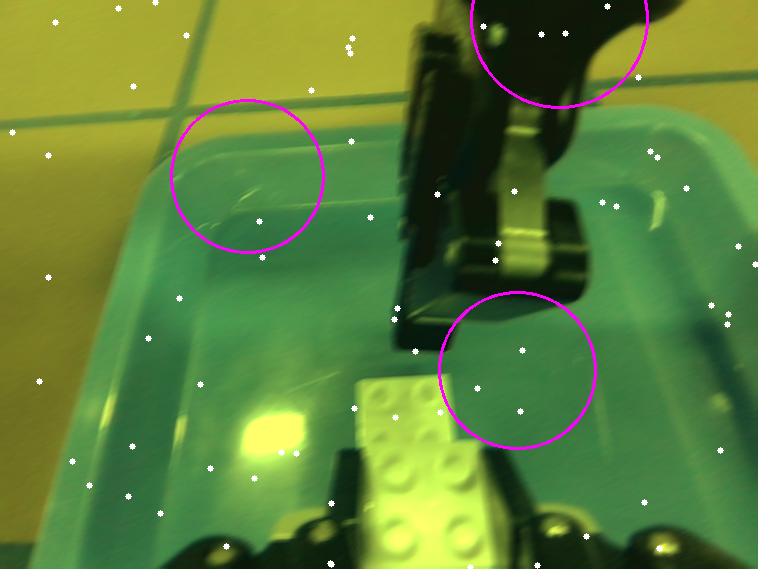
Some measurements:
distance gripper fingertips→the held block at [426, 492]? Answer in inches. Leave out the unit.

0.8

